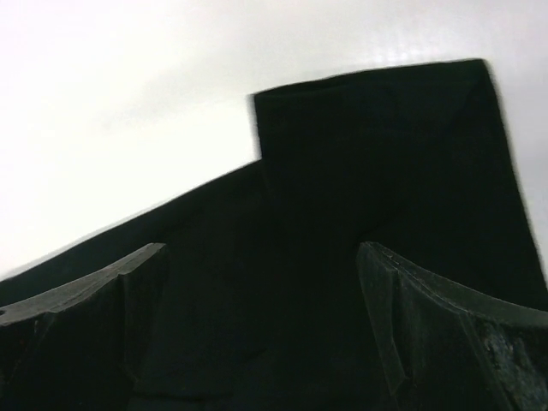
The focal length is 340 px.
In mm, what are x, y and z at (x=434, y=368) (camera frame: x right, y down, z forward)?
(38, 39, 80)

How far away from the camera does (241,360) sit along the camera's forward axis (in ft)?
0.726

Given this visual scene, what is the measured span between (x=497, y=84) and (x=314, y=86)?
0.295 feet

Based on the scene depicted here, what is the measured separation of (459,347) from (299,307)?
0.141 metres

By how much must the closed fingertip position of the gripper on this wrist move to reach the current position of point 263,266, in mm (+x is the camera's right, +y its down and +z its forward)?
(-2, 16, 56)

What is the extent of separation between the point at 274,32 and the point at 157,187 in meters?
0.116

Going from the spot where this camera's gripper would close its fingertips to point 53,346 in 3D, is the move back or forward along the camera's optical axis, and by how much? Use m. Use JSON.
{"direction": "back", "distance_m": 0.076}

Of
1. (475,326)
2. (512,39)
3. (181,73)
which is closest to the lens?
(475,326)

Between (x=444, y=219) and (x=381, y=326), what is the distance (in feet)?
0.279

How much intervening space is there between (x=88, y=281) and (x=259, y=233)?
4.45 inches

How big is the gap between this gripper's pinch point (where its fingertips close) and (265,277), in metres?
0.061

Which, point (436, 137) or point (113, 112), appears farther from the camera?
point (113, 112)

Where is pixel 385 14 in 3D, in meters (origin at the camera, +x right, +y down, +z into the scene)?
(0.055, -0.098, 0.168)

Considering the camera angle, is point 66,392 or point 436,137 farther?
point 436,137

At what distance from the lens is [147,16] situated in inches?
7.69

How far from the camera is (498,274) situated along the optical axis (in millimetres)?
177

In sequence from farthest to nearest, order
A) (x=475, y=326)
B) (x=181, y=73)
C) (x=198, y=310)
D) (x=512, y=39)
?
1. (x=198, y=310)
2. (x=181, y=73)
3. (x=512, y=39)
4. (x=475, y=326)

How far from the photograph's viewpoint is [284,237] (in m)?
0.199

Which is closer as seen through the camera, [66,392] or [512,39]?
[66,392]

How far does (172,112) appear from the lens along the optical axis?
20.2 centimetres

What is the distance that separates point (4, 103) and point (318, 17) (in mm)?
217

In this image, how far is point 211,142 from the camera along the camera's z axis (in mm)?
200

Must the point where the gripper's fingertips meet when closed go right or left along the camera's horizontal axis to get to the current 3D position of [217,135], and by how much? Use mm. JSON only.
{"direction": "left", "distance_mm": 29}

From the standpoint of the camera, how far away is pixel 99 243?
0.743 feet

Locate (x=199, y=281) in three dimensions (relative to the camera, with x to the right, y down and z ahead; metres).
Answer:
(-0.050, 0.048, 0.219)

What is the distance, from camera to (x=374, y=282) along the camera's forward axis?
0.129 meters

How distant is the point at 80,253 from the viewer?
231 mm
